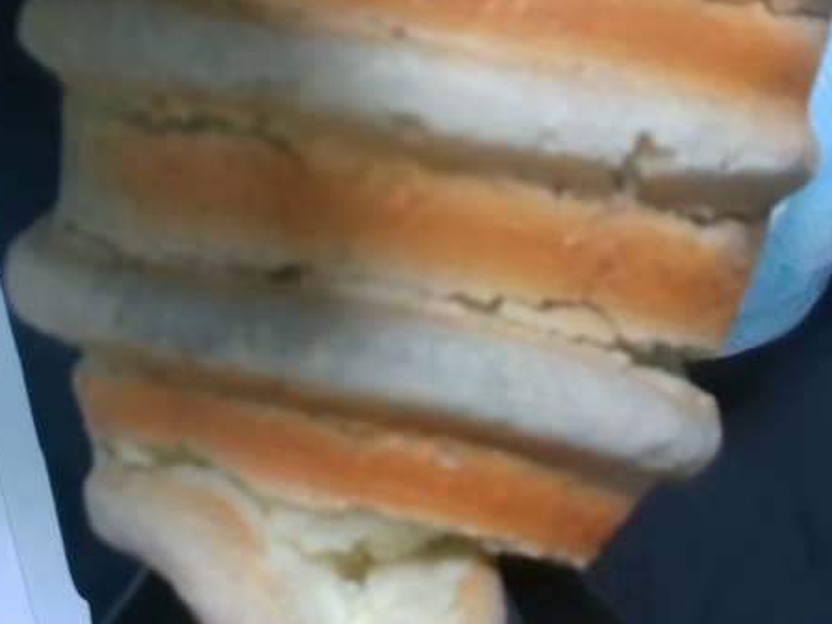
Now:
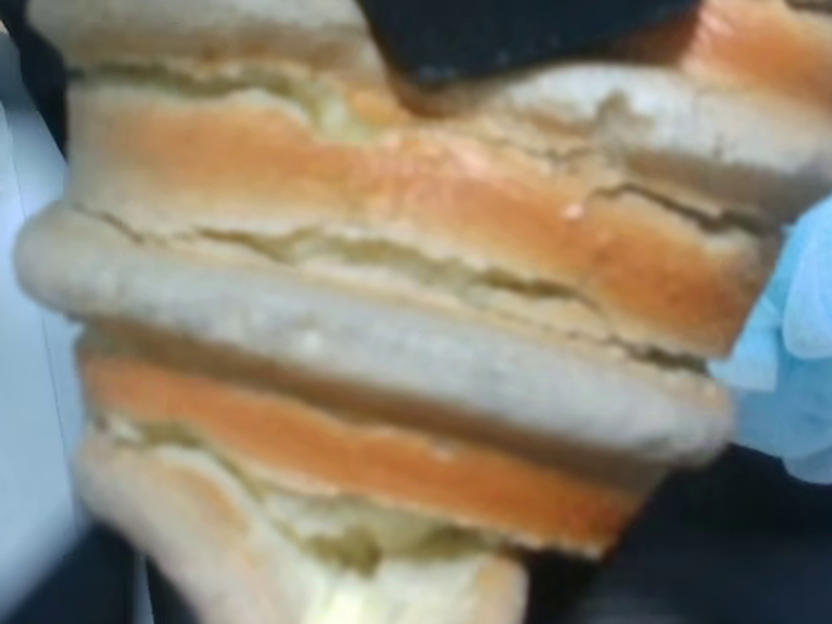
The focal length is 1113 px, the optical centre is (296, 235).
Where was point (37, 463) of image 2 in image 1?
out of view
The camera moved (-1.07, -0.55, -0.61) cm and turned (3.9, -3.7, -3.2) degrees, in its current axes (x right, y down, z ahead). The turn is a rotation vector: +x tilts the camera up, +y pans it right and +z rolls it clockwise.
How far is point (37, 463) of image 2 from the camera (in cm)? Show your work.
In image 1: out of view, so can't triangulate
Estimated depth ≈ 53.6 cm
